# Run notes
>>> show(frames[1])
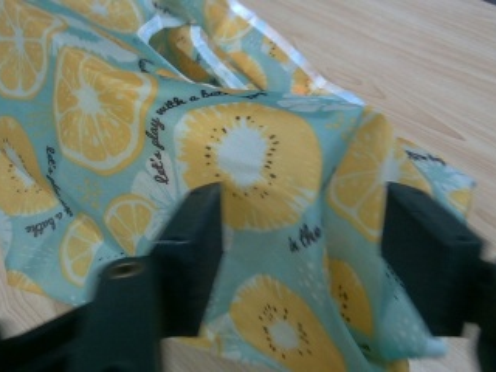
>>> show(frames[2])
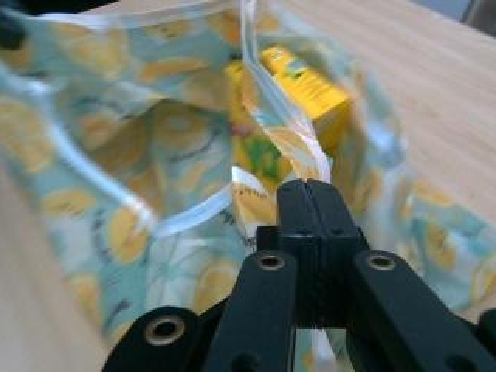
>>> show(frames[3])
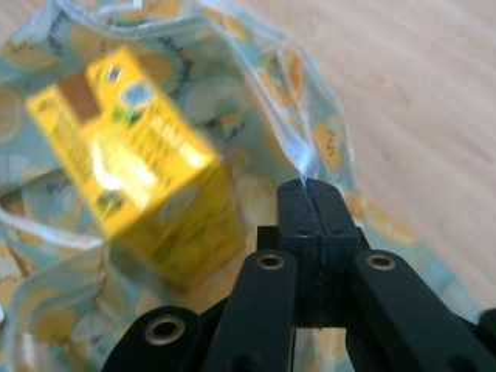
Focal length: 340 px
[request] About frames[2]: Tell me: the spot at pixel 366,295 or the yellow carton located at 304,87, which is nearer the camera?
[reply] the spot at pixel 366,295
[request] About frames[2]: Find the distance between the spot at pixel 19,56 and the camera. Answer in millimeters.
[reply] 204 mm
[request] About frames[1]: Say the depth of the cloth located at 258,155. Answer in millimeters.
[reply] 117 mm
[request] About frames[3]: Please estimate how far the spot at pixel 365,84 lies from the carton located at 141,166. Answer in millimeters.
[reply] 201 mm
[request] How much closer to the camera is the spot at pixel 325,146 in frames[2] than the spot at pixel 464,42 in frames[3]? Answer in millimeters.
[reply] 70 mm
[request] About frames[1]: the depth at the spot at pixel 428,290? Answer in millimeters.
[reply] 76 mm
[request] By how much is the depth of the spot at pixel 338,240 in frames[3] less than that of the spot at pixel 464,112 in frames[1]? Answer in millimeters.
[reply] 183 mm
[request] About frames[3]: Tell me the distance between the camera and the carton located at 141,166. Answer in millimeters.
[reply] 104 mm
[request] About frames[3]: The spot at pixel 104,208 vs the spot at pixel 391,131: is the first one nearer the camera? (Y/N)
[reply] Y
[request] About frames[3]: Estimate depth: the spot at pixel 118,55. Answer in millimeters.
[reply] 123 mm
